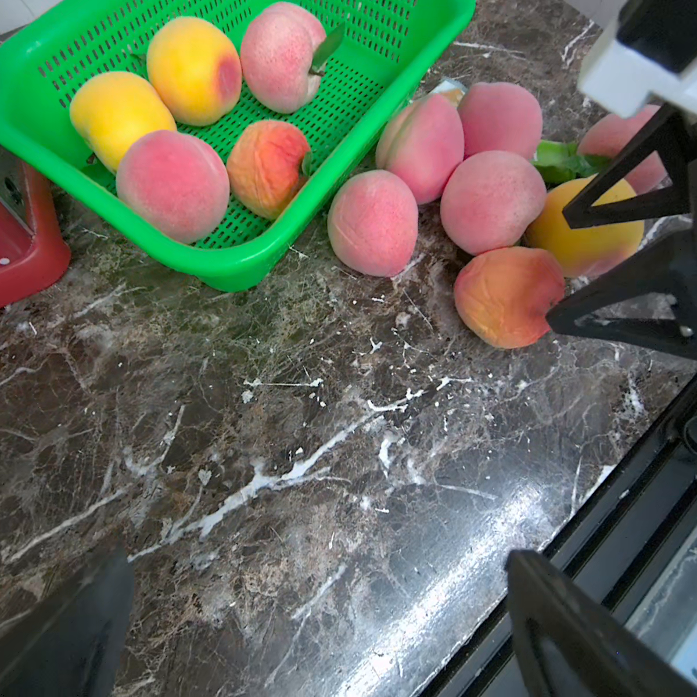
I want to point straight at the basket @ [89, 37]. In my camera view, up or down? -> up
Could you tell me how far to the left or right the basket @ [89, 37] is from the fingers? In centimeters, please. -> 18.8 cm to the left
